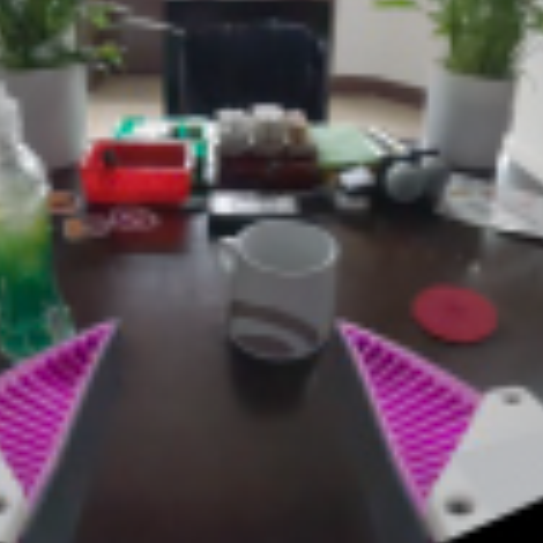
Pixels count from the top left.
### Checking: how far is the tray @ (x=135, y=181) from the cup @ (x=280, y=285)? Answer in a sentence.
It comes to 11.8 inches.

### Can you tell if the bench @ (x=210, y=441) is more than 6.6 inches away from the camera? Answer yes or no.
yes

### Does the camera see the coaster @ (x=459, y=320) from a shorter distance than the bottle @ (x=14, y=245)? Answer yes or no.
no

